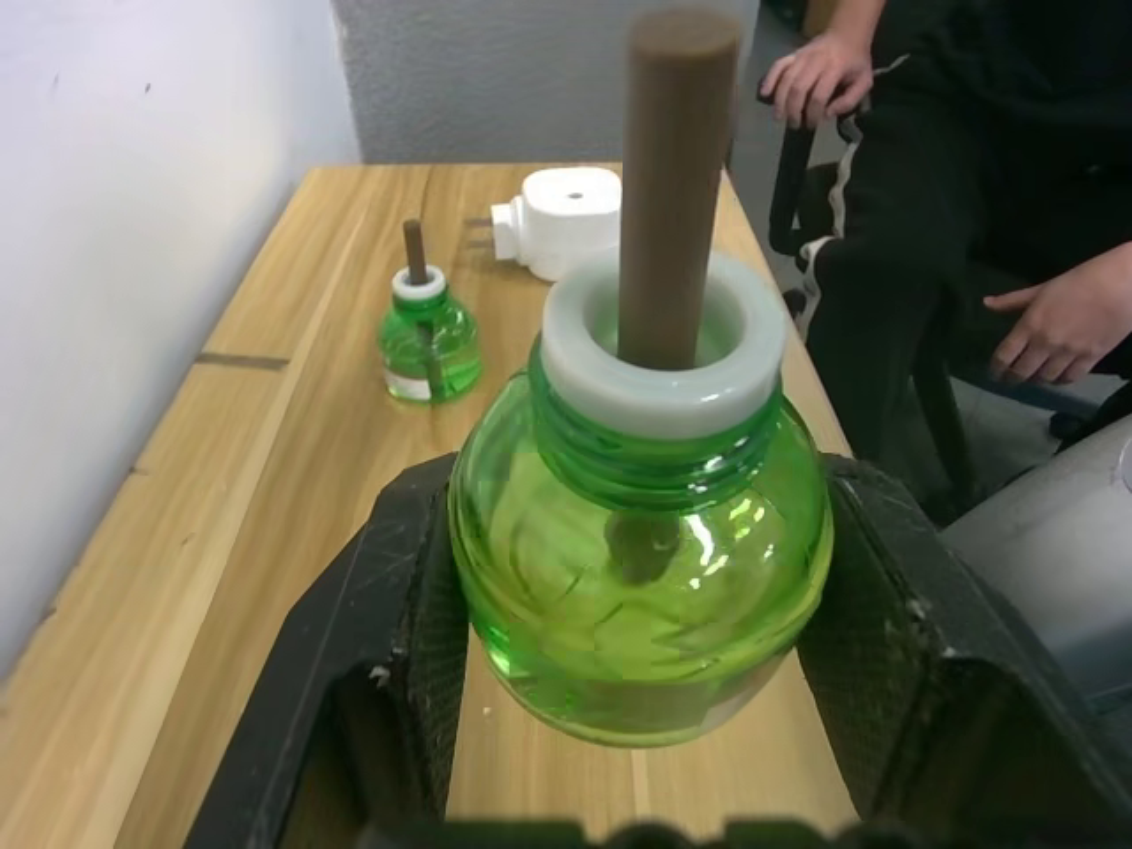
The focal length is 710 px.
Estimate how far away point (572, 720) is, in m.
0.078
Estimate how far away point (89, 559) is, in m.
0.252
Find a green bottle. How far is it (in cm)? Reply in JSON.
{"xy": [642, 529], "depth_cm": 6.6}
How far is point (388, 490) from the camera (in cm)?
7.9
